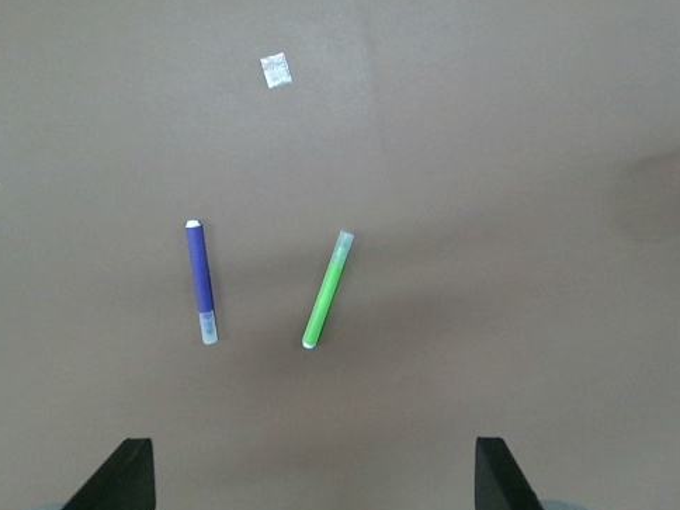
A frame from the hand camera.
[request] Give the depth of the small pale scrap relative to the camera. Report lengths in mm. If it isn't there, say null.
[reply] 534
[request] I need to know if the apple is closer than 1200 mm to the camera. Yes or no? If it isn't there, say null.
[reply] null
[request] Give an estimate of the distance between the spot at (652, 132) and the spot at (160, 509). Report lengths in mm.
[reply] 684
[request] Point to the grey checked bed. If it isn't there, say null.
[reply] null
